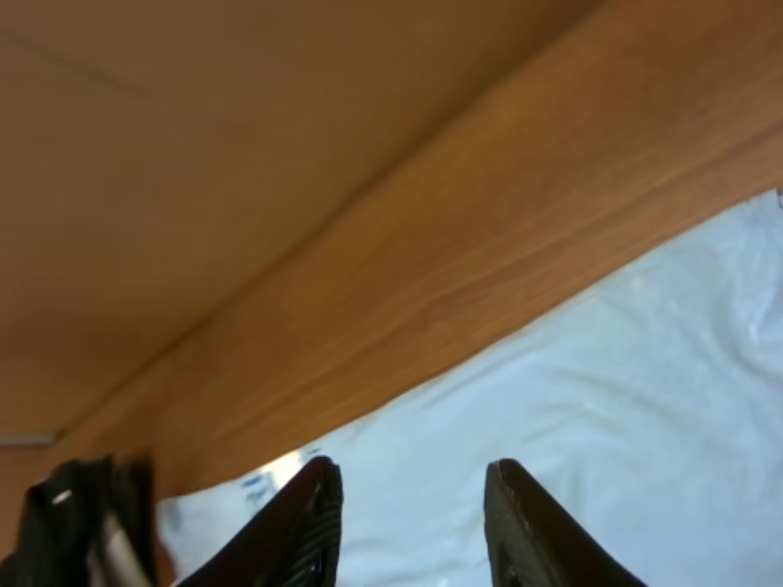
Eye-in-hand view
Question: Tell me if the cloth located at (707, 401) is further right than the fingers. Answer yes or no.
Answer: Yes

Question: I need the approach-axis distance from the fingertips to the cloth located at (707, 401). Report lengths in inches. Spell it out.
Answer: Seven inches

